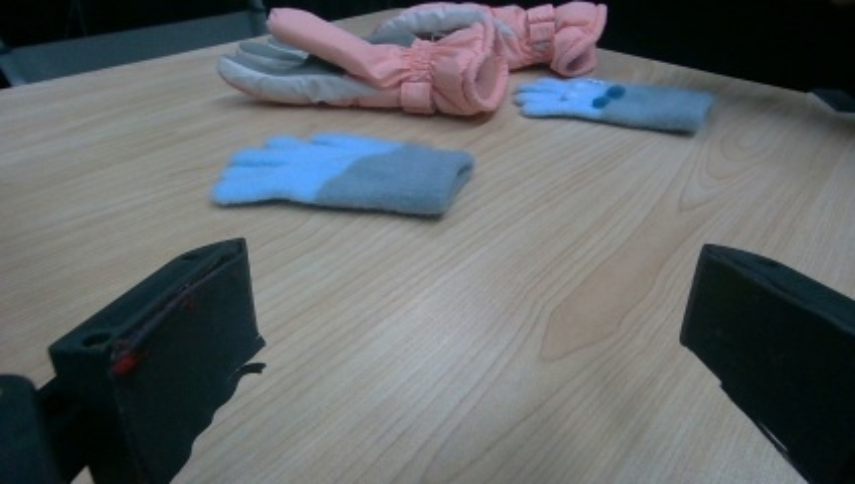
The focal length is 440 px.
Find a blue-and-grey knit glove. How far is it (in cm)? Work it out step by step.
Location: (343, 174)
Endpoints: (228, 166), (465, 180)
Apparent size = √((465 - 228)² + (180 - 166)²) = 237 px
Actual size ≈ 13.4 cm
Depth = focal length × actual size / apparent size = 440 × 13.4 / 237 = 24.9 cm
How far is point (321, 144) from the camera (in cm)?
26.5
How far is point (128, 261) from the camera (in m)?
0.193
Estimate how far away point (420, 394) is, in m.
0.142
